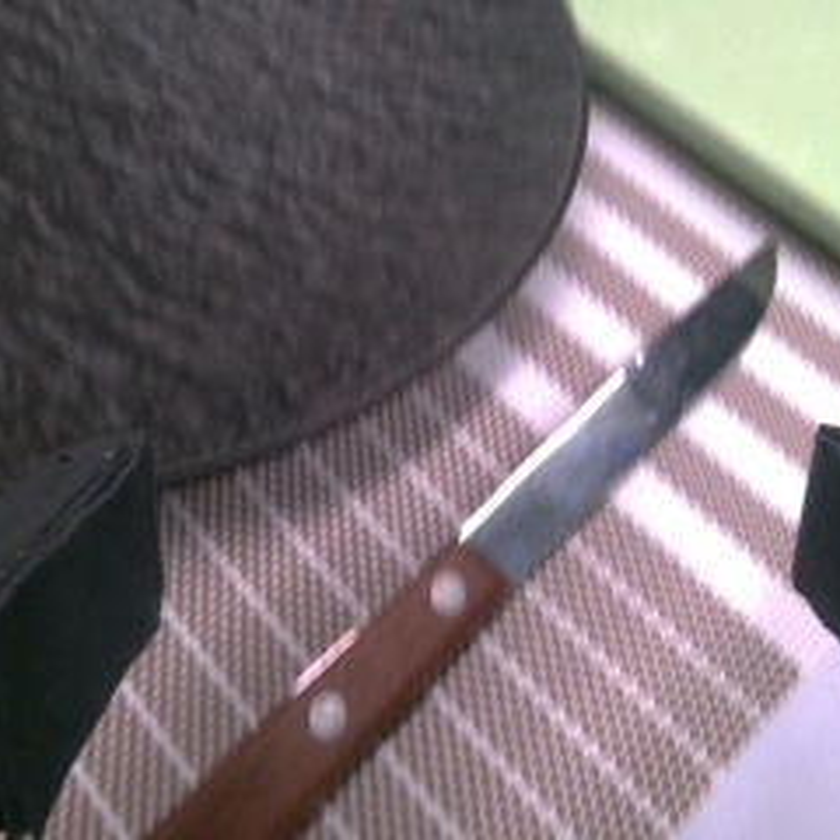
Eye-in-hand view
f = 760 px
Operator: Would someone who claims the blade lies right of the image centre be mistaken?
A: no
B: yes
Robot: A
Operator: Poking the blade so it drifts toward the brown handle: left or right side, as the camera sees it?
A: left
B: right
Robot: B
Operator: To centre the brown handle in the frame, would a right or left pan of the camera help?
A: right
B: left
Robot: B
